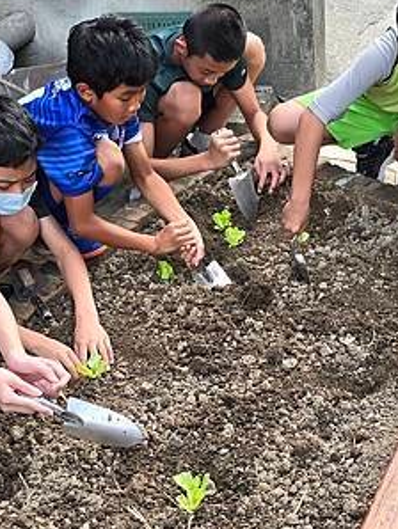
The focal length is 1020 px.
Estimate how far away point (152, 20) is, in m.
4.566
